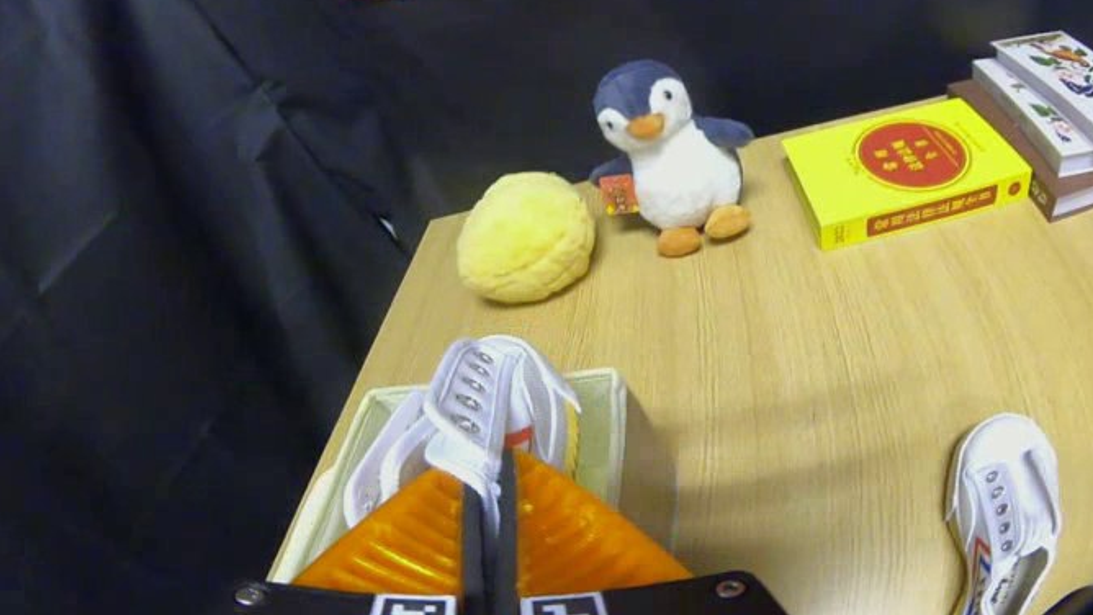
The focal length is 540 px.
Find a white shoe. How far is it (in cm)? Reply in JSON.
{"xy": [470, 416], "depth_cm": 14.8}
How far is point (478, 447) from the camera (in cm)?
13.2
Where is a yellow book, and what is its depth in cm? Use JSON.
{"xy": [904, 170], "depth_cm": 41.7}
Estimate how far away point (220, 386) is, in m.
0.783
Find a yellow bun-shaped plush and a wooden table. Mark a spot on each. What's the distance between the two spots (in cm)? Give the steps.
Yellow bun-shaped plush: pixel (527, 234), depth ≈ 54.2 cm
Wooden table: pixel (863, 360), depth ≈ 34.1 cm
Difference in the image plane ≈ 28.3 cm
Depth difference = 54.2 − 34.1 = 20.1 cm
Distance = √(difference in the image plane² + depth difference²) = √(28.3² + 20.1²) = 34.7 cm
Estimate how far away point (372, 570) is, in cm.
8.1
